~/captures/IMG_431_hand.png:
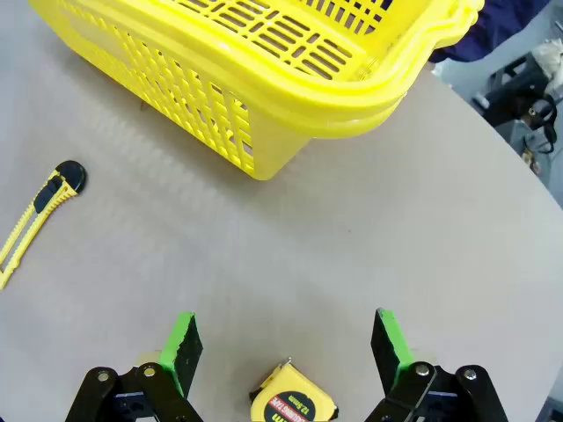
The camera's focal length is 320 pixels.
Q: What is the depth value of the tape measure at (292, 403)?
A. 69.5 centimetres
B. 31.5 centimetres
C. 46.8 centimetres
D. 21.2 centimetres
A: D
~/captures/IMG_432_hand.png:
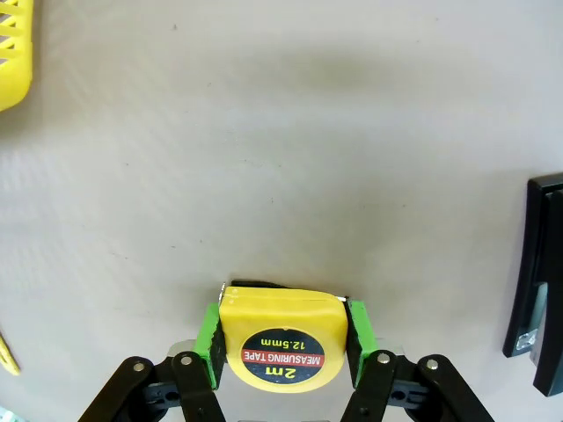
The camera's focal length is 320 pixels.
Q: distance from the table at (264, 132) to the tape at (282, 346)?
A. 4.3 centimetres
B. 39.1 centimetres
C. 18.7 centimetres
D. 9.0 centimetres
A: D
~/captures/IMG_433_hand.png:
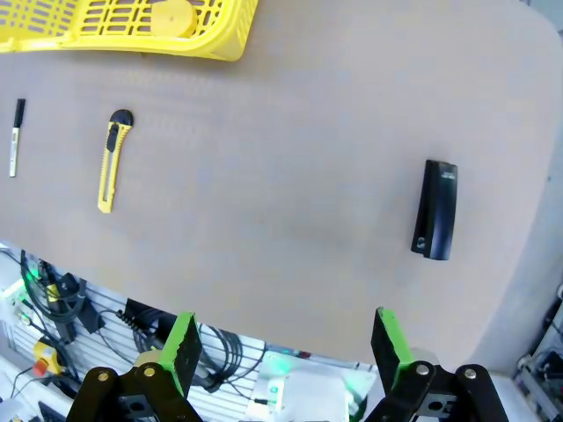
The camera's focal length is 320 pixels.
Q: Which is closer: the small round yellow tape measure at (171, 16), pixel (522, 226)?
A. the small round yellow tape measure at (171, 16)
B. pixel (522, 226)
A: A
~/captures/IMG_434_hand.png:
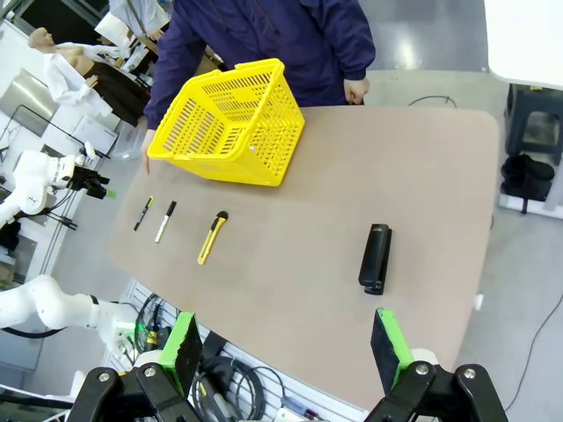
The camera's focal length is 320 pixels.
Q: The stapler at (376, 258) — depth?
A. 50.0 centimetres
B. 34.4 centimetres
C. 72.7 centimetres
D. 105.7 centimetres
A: A
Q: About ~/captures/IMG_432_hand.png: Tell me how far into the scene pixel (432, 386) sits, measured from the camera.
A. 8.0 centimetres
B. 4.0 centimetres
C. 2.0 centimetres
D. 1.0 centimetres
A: A
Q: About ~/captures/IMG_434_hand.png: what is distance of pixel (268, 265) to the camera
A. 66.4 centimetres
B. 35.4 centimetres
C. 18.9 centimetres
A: A
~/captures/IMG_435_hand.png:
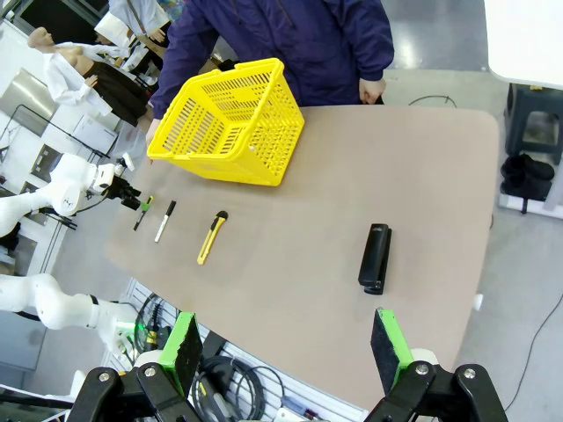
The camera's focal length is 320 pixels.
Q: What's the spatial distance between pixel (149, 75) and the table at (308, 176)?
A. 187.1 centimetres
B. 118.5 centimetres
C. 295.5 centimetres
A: C
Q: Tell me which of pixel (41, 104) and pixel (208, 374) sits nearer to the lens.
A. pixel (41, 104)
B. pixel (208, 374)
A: B
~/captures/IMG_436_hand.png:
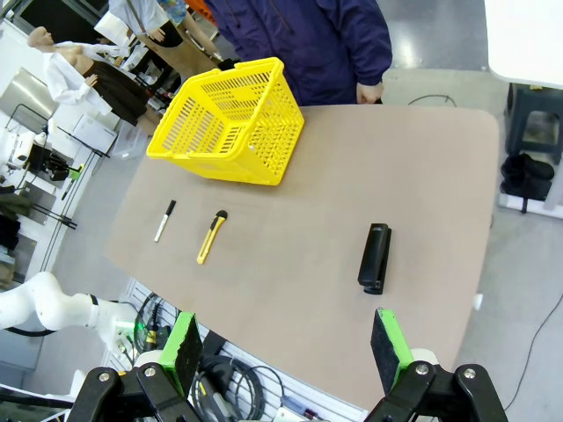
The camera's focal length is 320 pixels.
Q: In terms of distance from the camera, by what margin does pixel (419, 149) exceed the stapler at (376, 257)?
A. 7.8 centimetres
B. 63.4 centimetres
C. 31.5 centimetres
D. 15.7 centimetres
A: A
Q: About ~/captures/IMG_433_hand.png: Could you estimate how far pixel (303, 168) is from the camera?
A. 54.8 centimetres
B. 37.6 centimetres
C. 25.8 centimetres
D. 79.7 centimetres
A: B
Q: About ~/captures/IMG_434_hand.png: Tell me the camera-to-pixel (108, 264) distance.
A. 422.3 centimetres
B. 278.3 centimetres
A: B
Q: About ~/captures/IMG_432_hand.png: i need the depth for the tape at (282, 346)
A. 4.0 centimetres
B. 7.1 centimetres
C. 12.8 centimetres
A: C
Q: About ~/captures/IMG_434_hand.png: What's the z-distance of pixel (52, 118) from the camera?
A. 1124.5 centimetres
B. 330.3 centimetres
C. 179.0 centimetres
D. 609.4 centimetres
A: B
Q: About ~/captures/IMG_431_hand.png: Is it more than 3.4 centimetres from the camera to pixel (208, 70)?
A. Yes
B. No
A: A
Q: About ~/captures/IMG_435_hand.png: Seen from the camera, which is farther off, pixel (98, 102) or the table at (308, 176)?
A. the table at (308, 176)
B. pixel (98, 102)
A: B
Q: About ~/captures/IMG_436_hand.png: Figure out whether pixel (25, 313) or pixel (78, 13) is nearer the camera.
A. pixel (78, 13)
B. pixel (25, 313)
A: B
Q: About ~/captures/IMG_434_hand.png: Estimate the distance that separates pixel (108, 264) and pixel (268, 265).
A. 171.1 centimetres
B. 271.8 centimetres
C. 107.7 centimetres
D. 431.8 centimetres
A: B
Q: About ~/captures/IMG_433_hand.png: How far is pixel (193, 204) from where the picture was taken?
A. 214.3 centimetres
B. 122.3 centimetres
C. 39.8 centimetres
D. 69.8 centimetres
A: C
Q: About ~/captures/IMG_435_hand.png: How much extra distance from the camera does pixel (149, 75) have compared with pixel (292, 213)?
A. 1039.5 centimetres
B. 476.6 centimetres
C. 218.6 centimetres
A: C
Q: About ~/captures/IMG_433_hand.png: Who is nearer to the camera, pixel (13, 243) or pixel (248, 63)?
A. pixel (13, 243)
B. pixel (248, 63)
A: B
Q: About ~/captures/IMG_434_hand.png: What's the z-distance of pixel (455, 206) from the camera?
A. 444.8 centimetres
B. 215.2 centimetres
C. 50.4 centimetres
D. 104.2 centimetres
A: C
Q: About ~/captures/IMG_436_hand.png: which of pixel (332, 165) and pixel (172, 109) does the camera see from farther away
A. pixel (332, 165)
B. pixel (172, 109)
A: B
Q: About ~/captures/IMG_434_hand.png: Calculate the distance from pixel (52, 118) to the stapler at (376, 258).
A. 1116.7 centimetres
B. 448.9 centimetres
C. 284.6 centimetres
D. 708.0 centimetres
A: B
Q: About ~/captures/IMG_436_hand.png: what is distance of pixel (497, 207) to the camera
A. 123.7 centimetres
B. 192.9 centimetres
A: A
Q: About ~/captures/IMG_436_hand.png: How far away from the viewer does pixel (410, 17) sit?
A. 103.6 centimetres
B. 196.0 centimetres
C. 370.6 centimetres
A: B
